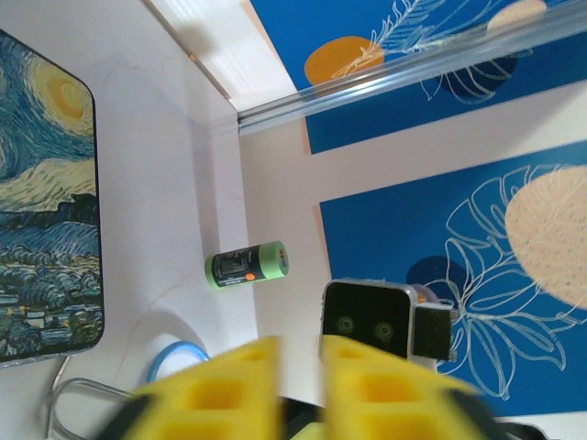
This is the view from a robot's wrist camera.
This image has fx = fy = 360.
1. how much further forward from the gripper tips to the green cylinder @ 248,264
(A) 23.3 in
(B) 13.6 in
B
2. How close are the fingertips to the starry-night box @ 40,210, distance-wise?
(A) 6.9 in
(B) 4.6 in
A
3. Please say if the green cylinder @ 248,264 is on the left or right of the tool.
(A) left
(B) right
A
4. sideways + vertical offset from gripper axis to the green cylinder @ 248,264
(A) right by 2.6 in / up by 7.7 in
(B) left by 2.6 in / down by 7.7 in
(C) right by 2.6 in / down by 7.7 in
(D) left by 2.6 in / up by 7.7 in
B
